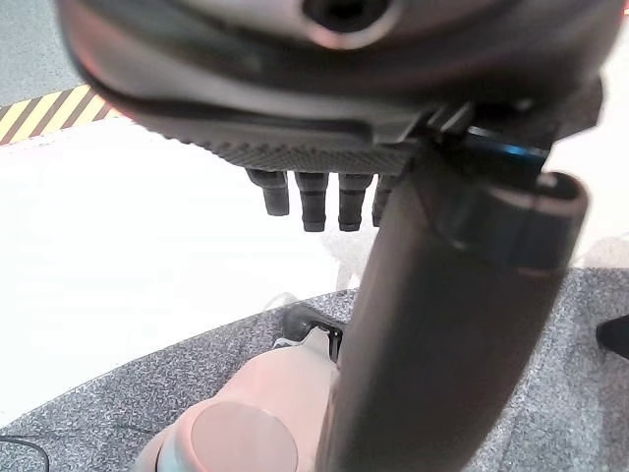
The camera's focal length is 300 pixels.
**camera to the point at (77, 399) distance pls
A. 2.81 m B. 0.85 m C. 1.54 m D. 0.46 m**
D. 0.46 m

**how far away is the point at (362, 126) from the camera in this shot
A. 0.06 m B. 0.03 m C. 0.04 m D. 0.09 m**
A. 0.06 m

**What's the camera's distance to the point at (83, 360)?
A. 0.20 m B. 0.31 m C. 0.48 m**
C. 0.48 m

**How far away does the point at (464, 377) sit from the point where this was shot?
A. 0.09 m B. 0.18 m C. 0.37 m D. 0.76 m**
A. 0.09 m

**How far away from the viewer does the point at (327, 265) sit?
A. 0.50 m B. 2.00 m C. 1.01 m**
A. 0.50 m

**From this vantage point, how far off is the point at (604, 383)?
A. 0.20 m B. 0.75 m C. 0.31 m D. 0.48 m**
D. 0.48 m

**Please tell me the depth of the point at (532, 405) as seen from the camera.
A. 0.15 m B. 0.47 m C. 0.27 m**
B. 0.47 m

